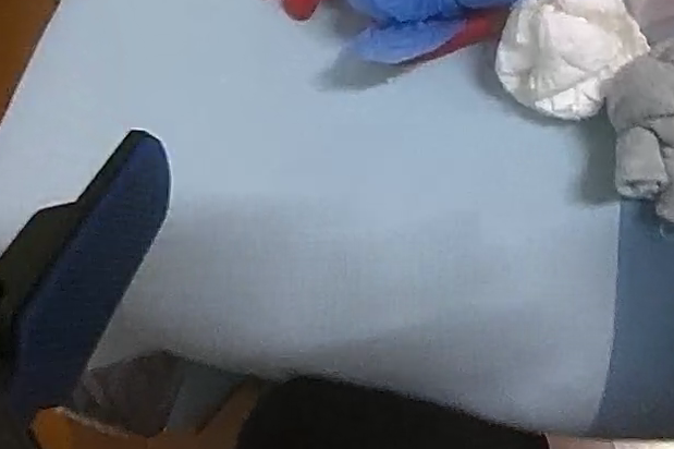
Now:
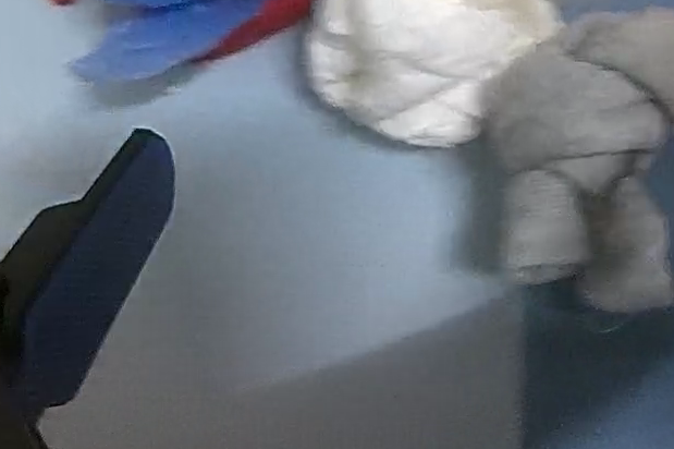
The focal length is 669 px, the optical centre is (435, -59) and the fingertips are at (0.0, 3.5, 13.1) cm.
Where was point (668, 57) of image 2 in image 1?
out of view
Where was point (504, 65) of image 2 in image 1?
[614, 70]
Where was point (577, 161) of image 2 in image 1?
[662, 120]
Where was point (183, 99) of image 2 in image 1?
[399, 86]
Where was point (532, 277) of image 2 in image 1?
[632, 191]
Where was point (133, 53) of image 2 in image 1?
[391, 48]
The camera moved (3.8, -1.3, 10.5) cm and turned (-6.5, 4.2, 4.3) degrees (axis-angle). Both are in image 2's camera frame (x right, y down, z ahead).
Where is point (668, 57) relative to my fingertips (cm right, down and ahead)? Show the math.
Match in image 1: out of view, so can't triangulate
Estimated depth ≈ 13.6 cm
Right of the camera ≈ 5.0 cm
Down from the camera ≈ 2.5 cm
From the fingertips = (right, down, depth) - fingertips = (5.0, 2.5, 13.6) - (0.0, 3.5, 13.1) = (5.0, -1.0, 0.5) cm
Between the fingers? no
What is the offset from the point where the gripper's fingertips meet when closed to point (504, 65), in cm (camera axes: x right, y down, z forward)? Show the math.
Match in image 1: (614, 70)
Lens distortion: small
With the camera's turn undone = (614, 70) rotated by (6.5, -4.2, -4.3) degrees = (566, -20)
Shift in y = -20 - 65 = -85 px
Pixels from centre = -20 - (-59) = 39 px
Depth = (focal length · move down - pixels from centre · move ahead) / shift = (669 · (-1.3) - 39 · 10.5) / (-85) = (-869.7 - 409.5) / (-85) = -1279.2 / (-85) = 15.0 cm
Right of the camera = (x - centre x) · depth / focal length = (504 - 435) · 15.0 / 669 = 1.5 cm
Down from the camera = (y - centre y) · depth / focal length = (65 - (-59)) · 15.0 / 669 = 2.8 cm
From the fingertips = (right, down, depth) - fingertips = (1.5, 2.8, 15.0) - (0.0, 3.5, 13.1) = (1.5, -0.7, 1.9) cm
Between the fingers? no
